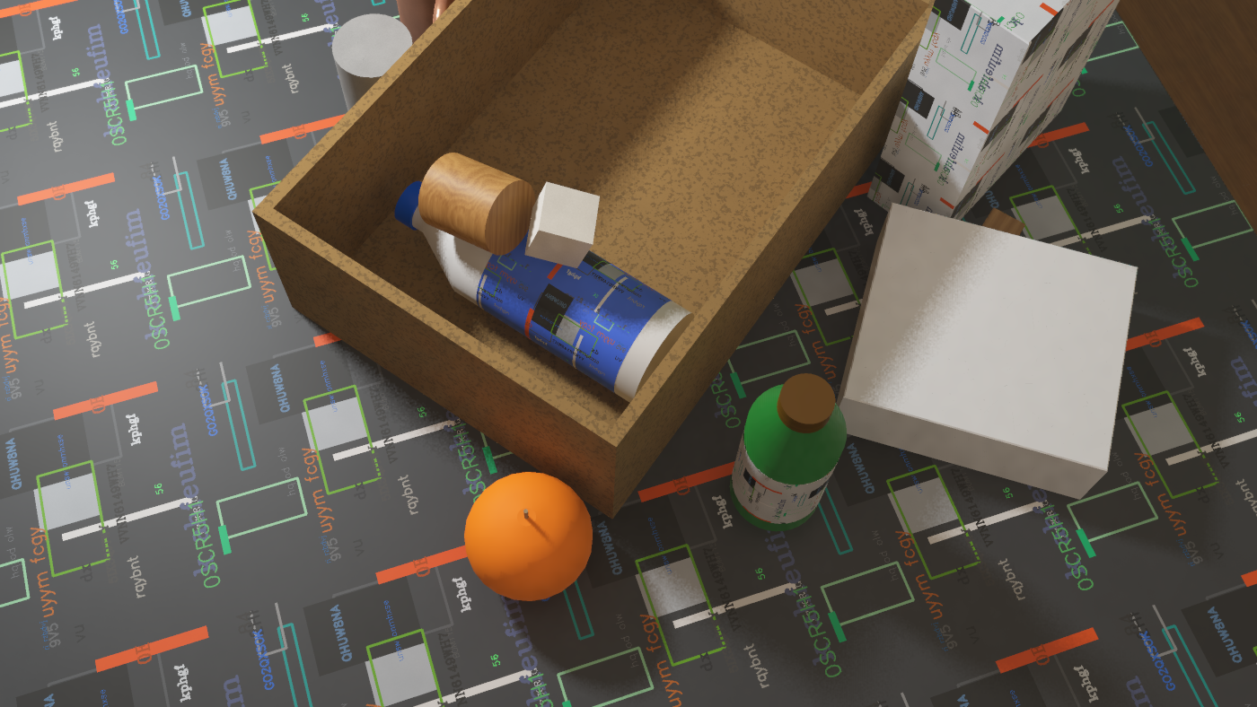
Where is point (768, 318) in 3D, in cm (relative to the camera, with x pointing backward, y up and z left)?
(-89.9, 2.3, -9.4)

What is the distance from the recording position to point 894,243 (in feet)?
2.848

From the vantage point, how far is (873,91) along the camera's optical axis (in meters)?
0.836

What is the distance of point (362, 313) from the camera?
81.2 cm

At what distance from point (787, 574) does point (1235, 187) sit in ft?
3.763

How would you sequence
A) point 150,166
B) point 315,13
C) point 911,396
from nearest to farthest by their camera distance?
point 911,396 → point 150,166 → point 315,13

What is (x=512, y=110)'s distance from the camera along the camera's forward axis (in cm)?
96.4

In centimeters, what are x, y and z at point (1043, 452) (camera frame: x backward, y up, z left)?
(-80.7, -6.0, -25.1)

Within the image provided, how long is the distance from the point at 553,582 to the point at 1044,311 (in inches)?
13.98

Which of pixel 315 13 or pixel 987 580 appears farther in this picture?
pixel 315 13

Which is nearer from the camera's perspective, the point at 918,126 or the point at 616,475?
the point at 616,475

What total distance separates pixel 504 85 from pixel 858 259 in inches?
11.23

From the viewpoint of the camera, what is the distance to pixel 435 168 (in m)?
0.809

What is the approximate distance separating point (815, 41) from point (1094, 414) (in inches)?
13.20

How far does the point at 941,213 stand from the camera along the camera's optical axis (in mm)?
896

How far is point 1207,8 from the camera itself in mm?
1814

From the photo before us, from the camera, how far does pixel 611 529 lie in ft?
2.727
